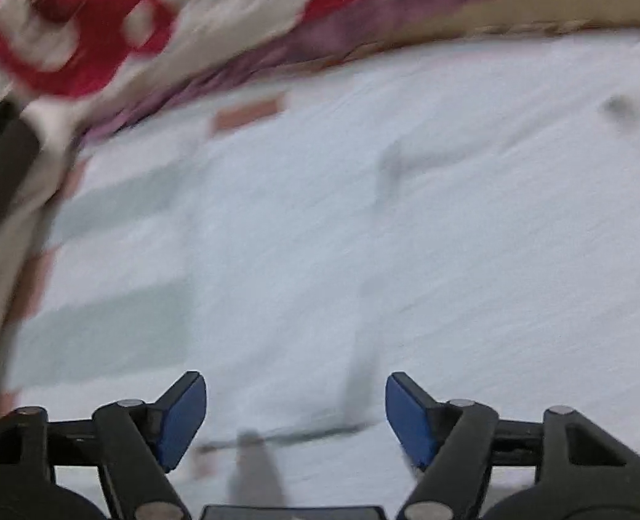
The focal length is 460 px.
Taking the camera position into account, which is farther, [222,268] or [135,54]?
[135,54]

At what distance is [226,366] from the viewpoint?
24.9 centimetres

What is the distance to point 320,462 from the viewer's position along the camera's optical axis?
20.7 centimetres

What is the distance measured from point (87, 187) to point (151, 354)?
0.21 metres

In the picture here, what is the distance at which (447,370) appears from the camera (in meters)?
0.22

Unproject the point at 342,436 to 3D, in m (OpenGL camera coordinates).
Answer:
(0.012, -0.086, -0.214)

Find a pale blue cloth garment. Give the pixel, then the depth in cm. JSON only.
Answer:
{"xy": [408, 263], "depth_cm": 27.3}

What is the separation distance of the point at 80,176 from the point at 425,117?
0.33 metres

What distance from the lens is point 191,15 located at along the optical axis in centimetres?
39.5

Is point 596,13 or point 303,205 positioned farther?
point 596,13

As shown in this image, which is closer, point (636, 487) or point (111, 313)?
point (636, 487)

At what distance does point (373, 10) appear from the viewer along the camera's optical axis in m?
0.41

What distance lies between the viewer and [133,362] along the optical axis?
260 mm

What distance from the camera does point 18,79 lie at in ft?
1.36

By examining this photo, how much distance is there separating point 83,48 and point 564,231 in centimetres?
47.3

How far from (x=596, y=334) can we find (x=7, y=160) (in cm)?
44.7

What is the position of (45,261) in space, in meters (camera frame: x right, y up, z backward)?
(-0.226, 0.000, -0.334)

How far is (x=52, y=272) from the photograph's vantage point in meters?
0.32
